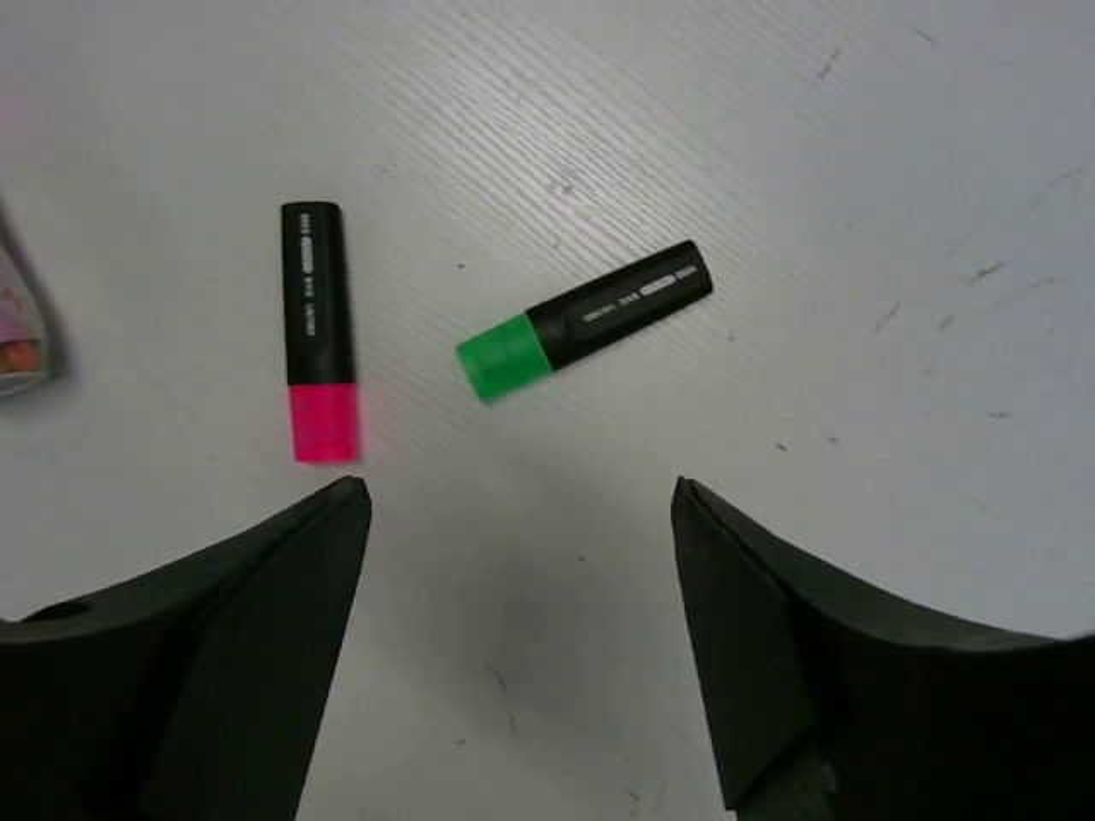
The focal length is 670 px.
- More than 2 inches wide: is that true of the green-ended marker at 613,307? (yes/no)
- No
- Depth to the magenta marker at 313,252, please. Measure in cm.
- Estimated at 27 centimeters.
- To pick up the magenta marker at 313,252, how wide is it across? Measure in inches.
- 1 inch or so.
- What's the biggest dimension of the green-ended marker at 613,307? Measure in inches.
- Estimated 4 inches.
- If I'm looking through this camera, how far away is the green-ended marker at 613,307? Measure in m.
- Somewhere near 0.26 meters.
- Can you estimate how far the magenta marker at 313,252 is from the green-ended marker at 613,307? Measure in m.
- Straight line: 0.12 meters.
